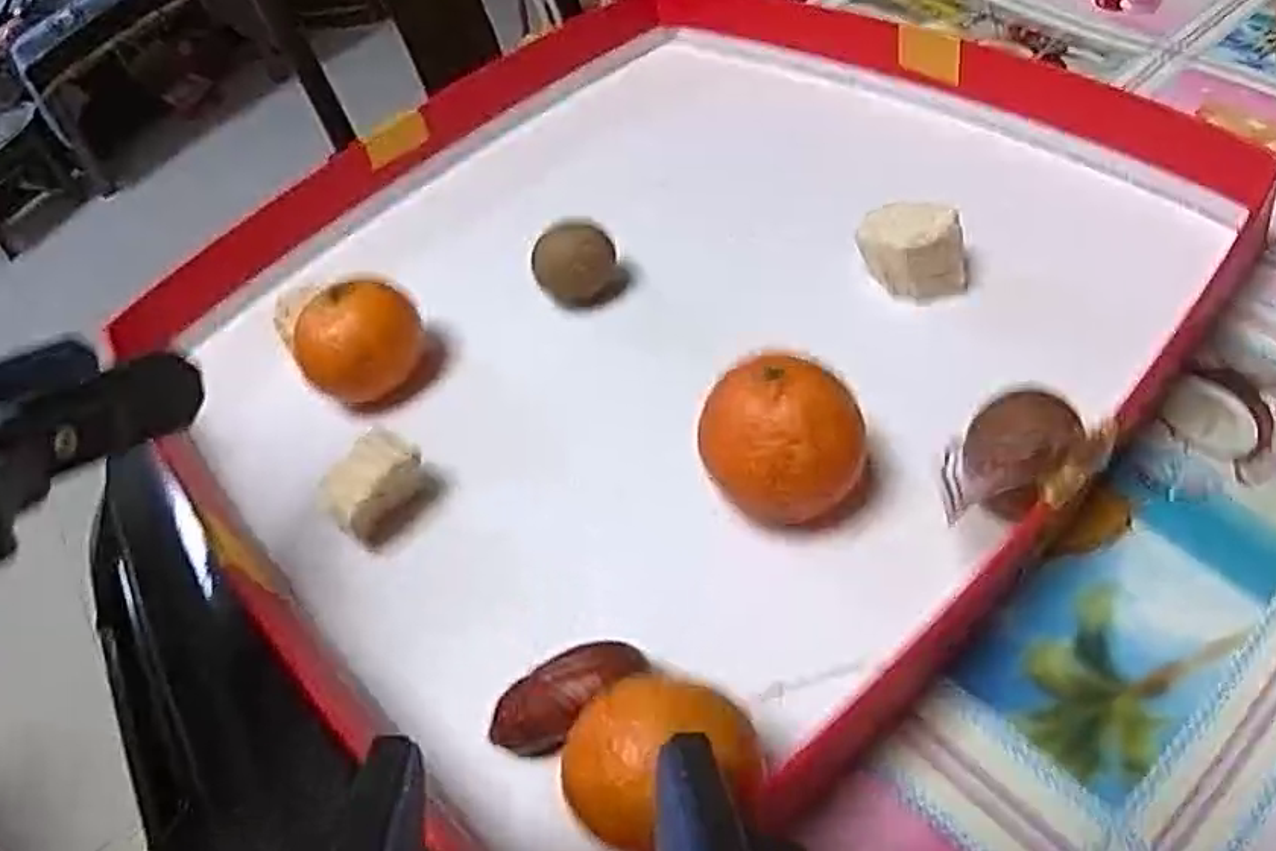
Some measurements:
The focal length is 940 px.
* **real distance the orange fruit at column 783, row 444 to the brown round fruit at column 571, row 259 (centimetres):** 9.5
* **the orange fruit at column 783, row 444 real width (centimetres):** 3.3
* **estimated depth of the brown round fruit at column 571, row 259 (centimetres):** 23.5
